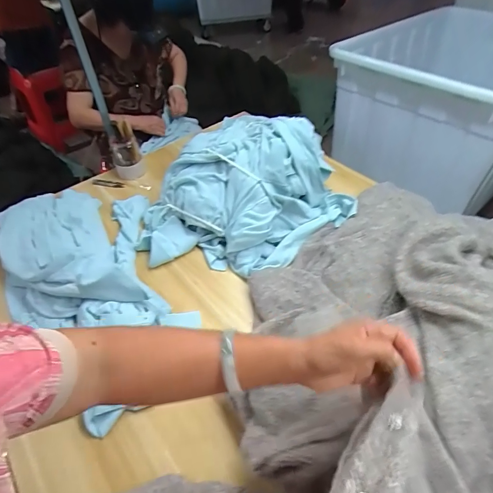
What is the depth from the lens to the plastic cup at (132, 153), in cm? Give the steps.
Edge pixels: (123, 142), (133, 180)
Actual size across the line of sight ≈ 11.2 cm
Size in the image = √((133 - 123)² + (180 - 142)²) = 39 px
Focal length ≈ 350 px
Distance = focal length × actual size / size in the image = 350 × 11.2 / 39 = 100.5 cm
